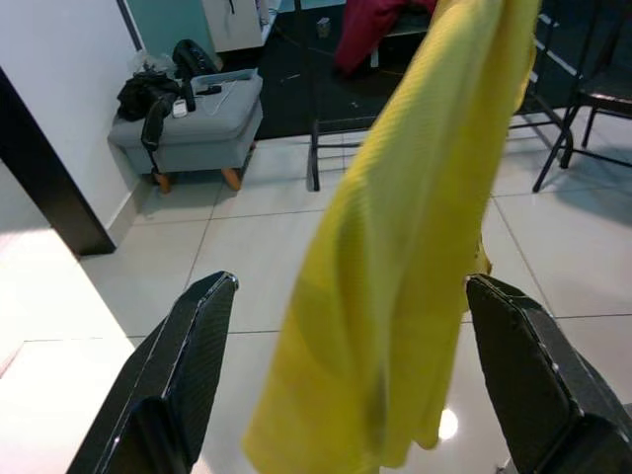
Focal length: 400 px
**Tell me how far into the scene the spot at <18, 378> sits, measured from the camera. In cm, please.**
108.9 cm or so.

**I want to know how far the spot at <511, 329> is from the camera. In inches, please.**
3.3 in or so.

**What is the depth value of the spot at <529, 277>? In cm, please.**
The camera is 115.0 cm from the spot at <529, 277>.

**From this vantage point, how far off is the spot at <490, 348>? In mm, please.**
Depth: 94 mm.

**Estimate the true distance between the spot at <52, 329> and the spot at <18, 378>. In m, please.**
0.147 m or so.

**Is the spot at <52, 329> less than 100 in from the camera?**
yes

